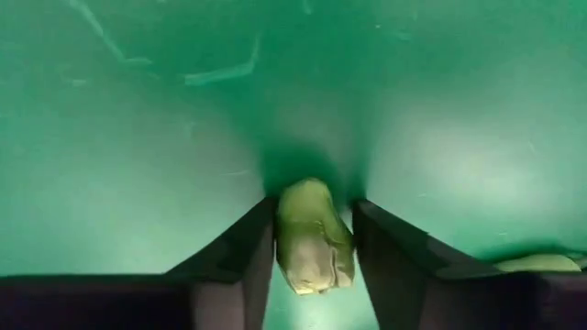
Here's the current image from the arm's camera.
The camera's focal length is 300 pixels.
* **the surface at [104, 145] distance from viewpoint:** 9.6 cm.
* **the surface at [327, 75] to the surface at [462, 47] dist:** 3.4 cm.
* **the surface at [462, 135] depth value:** 8.9 cm.
